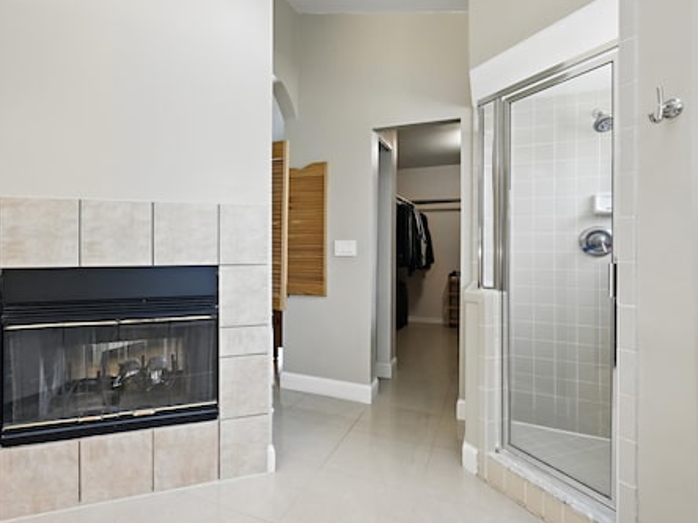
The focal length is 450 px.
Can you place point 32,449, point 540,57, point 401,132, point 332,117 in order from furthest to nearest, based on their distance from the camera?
1. point 401,132
2. point 332,117
3. point 540,57
4. point 32,449

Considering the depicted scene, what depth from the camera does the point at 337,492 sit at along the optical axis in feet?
7.38

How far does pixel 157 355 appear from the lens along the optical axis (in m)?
2.14

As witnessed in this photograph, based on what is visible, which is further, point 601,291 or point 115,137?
point 601,291

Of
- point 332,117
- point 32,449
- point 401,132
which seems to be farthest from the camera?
point 401,132

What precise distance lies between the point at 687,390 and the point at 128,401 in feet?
7.16

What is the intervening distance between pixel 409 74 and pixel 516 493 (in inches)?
110

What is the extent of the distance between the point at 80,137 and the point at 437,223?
6306 mm

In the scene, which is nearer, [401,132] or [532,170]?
[532,170]

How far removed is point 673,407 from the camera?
5.35ft

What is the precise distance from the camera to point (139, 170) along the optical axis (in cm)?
201

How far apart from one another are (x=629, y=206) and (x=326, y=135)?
245 cm

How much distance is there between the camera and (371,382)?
370 cm

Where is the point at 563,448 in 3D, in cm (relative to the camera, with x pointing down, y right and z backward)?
(90, 102, -238)

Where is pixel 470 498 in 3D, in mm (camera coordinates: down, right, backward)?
(1125, 560, -2282)

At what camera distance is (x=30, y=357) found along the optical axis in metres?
1.84

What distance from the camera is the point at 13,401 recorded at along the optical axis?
1.80 meters

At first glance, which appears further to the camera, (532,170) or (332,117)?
(332,117)

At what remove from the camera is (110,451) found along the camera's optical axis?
6.53ft

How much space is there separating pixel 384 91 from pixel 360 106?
0.21 m

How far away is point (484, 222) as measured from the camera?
2643 mm

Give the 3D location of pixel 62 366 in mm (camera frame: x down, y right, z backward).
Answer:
(481, -1307, -1917)

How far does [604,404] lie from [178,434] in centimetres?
199
